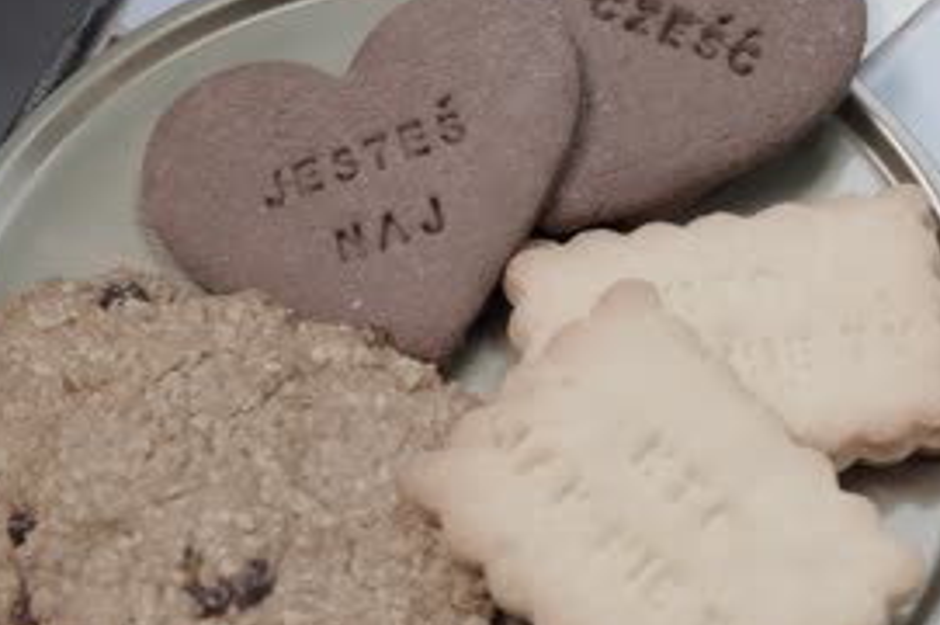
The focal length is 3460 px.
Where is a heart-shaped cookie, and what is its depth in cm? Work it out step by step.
Position in the image: (376, 168)
Edge pixels: (161, 241), (577, 92)
Size in pixels = √((577 − 161)² + (241 − 92)²) = 442 px
Real size ≈ 6.5 cm
Distance = focal length × real size ÷ size in pixels = 3460 × 6.5 ÷ 442 = 50.9 cm
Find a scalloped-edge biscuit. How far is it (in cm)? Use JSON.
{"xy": [792, 314], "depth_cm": 50.0}
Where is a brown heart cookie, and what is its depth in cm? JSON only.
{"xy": [671, 29], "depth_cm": 52.6}
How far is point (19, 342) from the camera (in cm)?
49.4
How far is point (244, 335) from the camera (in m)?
0.495
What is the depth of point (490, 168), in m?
0.508
